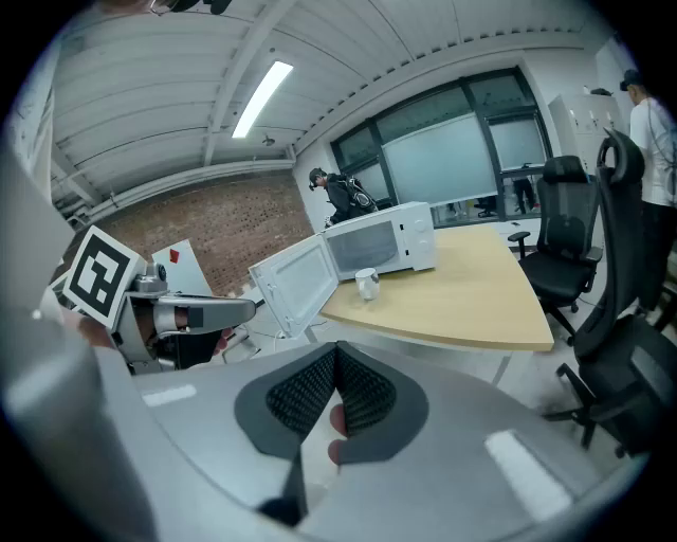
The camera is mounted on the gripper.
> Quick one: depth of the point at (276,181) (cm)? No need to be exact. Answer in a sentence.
The camera is separated from the point at (276,181) by 321 cm.
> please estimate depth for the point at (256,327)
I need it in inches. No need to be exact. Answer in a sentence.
In this image, the depth of the point at (256,327) is roughly 83 in.
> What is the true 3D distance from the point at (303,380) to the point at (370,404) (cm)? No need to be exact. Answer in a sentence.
From the point at (303,380) to the point at (370,404) it is 4 cm.
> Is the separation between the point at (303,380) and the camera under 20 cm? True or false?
True.
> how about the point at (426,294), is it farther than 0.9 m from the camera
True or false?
False.
